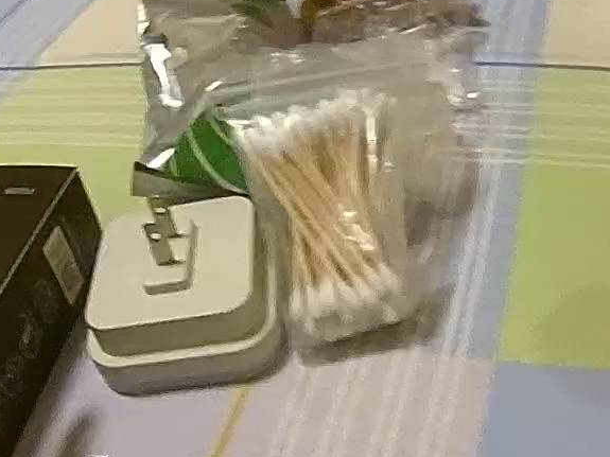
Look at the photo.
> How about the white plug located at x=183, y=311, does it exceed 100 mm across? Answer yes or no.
No
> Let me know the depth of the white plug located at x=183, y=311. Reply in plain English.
It's roughly 234 mm from the lens.
